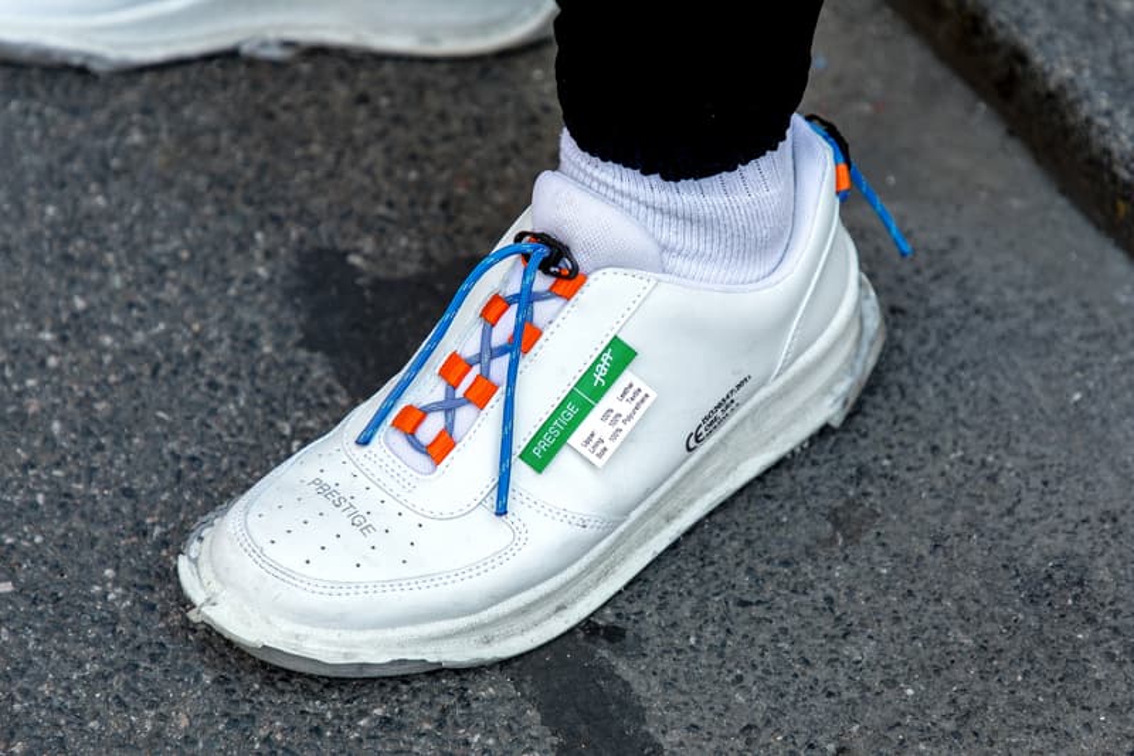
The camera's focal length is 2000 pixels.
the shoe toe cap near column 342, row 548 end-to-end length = 11.2 cm.
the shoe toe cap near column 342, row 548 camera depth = 70.9 cm.
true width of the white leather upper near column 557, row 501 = 9.3 cm.
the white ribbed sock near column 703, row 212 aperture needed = 8.6 cm.
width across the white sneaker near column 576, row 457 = 11.9 cm.
